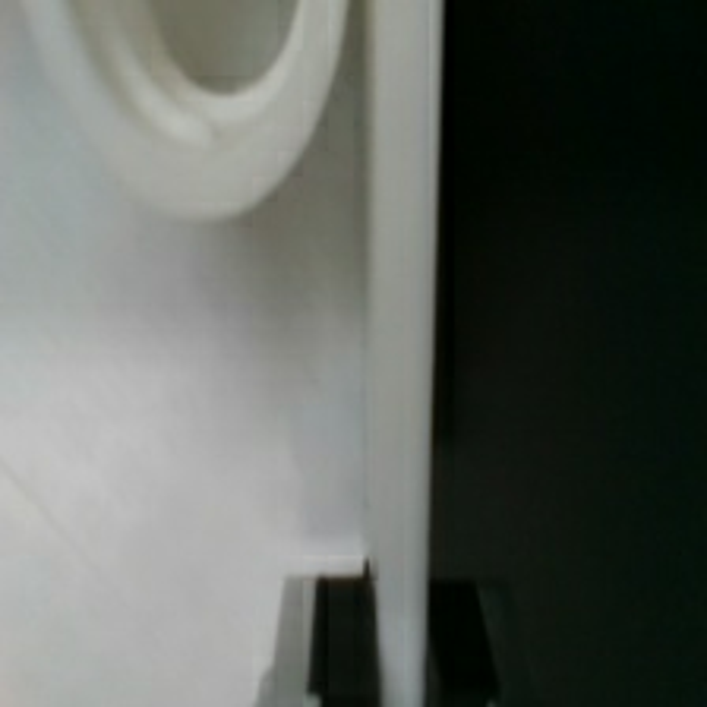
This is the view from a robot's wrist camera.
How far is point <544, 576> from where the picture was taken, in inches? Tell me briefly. About 4.6 in from the camera.
